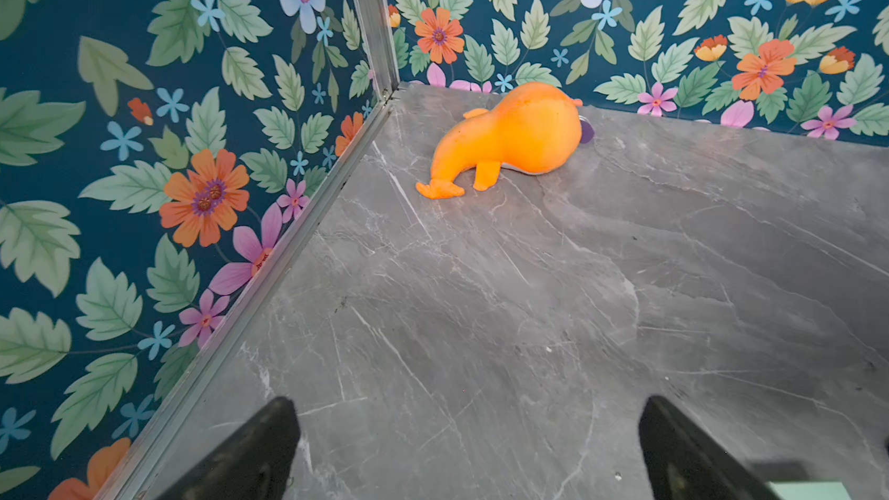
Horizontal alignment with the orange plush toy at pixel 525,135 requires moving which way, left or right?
right

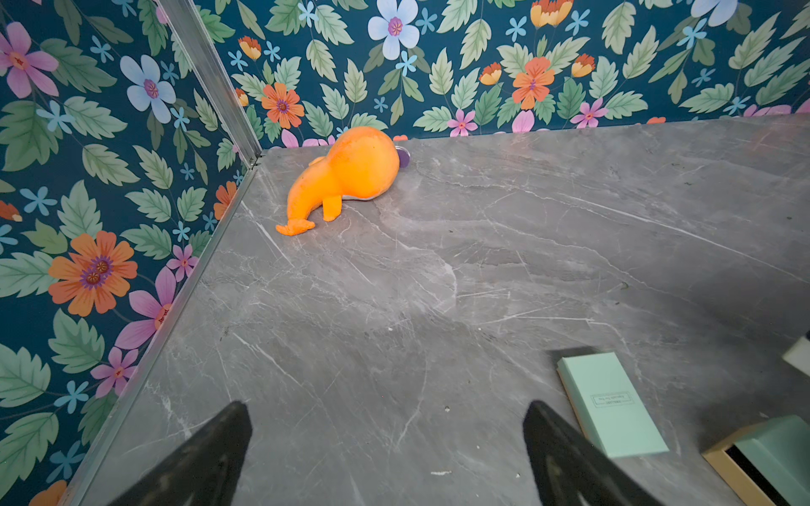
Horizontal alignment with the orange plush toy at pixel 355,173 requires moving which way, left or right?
left

